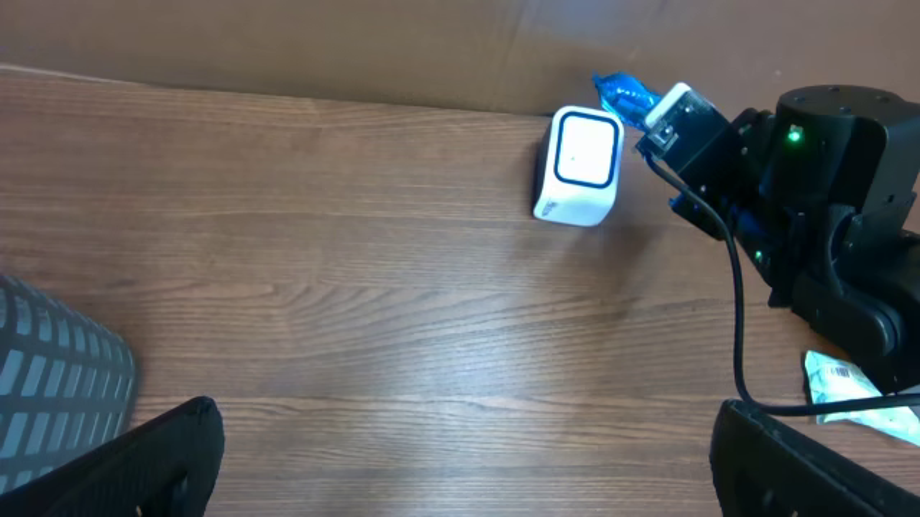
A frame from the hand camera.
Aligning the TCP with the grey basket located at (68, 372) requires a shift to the left.
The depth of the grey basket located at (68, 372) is 0.33 meters.
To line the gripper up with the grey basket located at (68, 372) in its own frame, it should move 0.28 meters left and 0.15 meters down.
